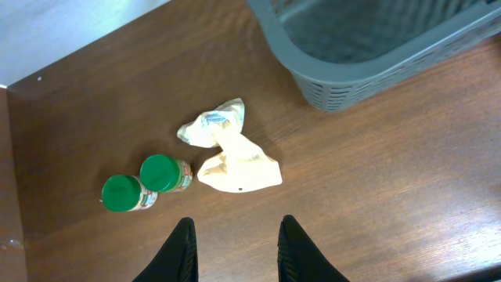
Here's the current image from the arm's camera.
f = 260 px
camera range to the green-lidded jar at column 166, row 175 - 441 mm
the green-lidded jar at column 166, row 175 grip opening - 62 mm
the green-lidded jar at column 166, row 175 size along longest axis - 94 mm
